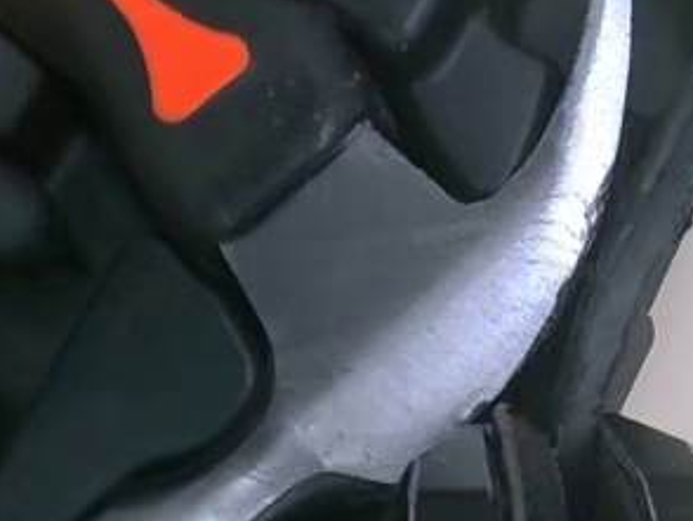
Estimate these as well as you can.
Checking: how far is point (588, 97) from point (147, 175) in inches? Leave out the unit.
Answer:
2.1
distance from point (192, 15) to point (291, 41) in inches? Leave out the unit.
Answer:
0.5
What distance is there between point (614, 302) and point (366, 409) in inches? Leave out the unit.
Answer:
1.2
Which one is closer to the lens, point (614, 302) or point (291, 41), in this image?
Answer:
point (614, 302)
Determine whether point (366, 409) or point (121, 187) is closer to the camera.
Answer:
point (366, 409)
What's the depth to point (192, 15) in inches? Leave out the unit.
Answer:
4.8
